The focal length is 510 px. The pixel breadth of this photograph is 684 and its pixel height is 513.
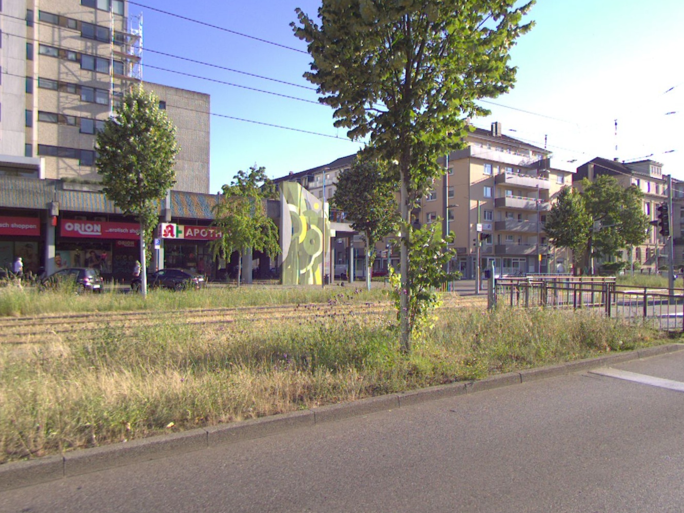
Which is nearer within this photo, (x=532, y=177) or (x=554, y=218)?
(x=554, y=218)

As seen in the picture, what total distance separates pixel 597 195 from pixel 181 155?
56.2 metres

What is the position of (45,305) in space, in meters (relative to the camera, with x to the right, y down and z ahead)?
(-7.96, 1.27, 13.21)

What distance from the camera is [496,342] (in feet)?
25.4

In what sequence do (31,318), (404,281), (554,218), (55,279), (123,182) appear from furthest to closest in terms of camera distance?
(554,218) > (123,182) > (55,279) > (31,318) > (404,281)

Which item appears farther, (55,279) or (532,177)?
(532,177)

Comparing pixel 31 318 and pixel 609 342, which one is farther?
pixel 31 318

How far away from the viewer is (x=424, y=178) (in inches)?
288

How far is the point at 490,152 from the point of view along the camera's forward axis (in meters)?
62.6

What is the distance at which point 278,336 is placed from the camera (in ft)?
24.2

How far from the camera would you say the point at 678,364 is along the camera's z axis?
7.41m

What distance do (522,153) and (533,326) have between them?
63142 millimetres

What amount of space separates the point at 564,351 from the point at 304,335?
151 inches

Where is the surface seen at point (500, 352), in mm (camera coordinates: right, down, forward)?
(2292, 1343, 7481)

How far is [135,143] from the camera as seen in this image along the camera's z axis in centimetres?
1616

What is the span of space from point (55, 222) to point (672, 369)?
132ft

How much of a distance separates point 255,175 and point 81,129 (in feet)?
52.7

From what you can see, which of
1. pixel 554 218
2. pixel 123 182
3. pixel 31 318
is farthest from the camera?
pixel 554 218

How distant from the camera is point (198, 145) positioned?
58.3 meters

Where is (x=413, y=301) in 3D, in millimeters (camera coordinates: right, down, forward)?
(1036, 623, 7411)

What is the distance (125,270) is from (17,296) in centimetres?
2886

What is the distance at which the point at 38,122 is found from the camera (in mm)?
41619

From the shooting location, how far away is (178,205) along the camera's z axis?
35986 millimetres
